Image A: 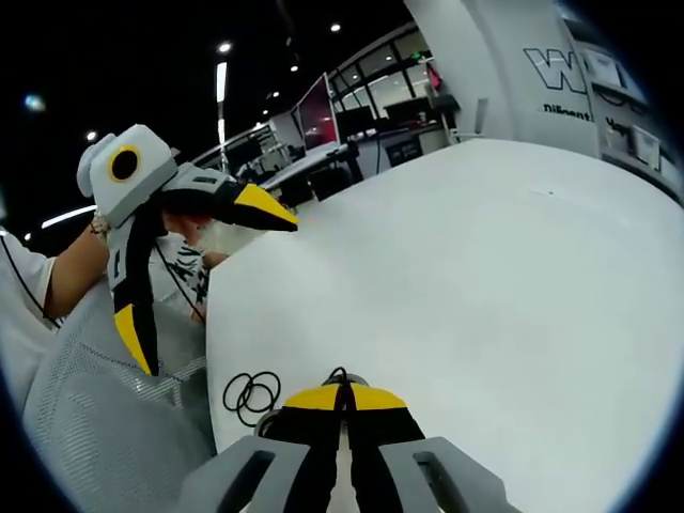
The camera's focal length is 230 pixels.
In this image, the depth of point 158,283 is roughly 44.4 cm.
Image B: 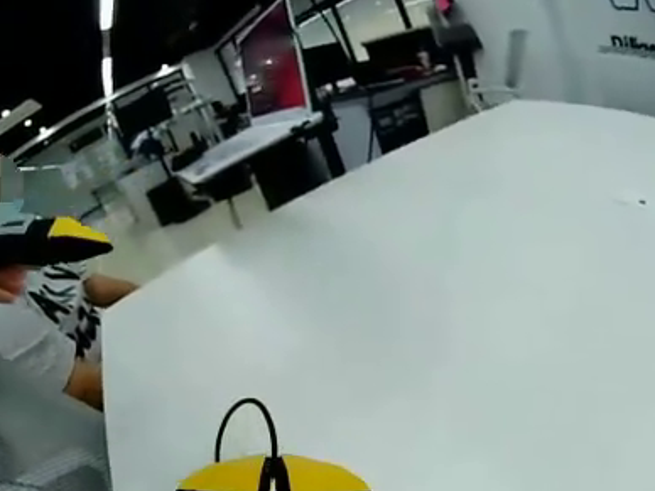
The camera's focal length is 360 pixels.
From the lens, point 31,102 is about 278.4 cm away.
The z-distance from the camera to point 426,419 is 18.9 cm.
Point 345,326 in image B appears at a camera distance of 28.4 cm.
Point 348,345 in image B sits 26.4 cm from the camera.
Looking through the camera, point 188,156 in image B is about 76.9 cm away.
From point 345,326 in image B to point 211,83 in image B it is 501.5 cm.
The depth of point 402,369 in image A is 15.4 cm.
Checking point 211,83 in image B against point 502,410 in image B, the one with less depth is point 502,410 in image B.
